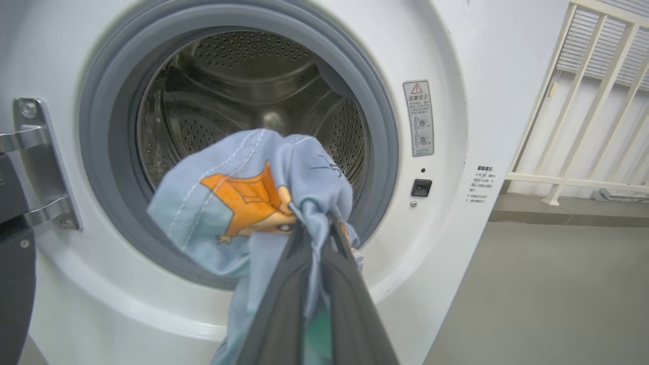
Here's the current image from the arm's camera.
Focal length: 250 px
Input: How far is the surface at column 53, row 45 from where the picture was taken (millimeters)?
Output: Somewhere near 198 millimeters.
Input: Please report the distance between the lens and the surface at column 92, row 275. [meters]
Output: Roughly 0.285 meters from the viewpoint.
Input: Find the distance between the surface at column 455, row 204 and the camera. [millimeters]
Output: The camera is 299 millimeters from the surface at column 455, row 204.
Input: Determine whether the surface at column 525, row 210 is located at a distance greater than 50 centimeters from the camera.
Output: yes
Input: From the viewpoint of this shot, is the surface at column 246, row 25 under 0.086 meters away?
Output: no
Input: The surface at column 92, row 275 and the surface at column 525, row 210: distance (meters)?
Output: approx 1.664 meters
